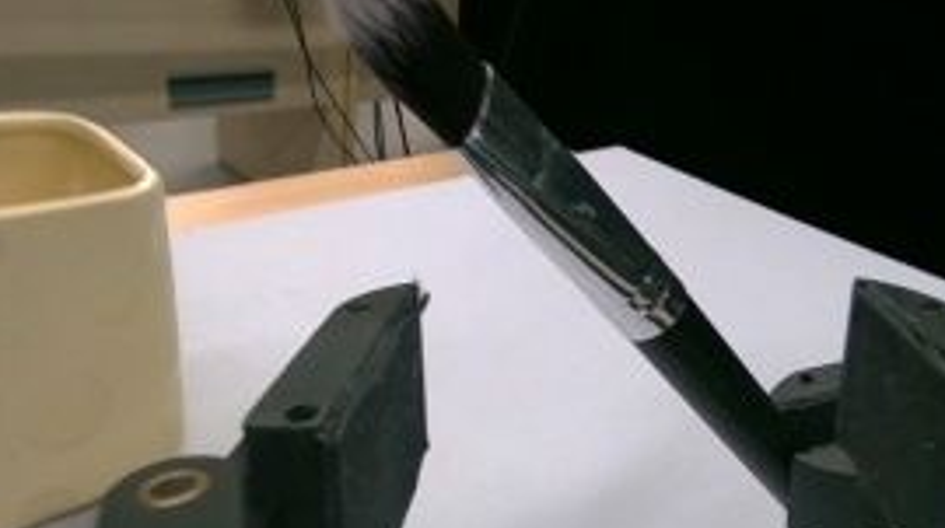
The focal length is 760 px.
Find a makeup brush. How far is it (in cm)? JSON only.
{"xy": [390, 15], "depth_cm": 8.2}
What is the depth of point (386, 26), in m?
0.082
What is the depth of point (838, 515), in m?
0.137
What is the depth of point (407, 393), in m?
0.096
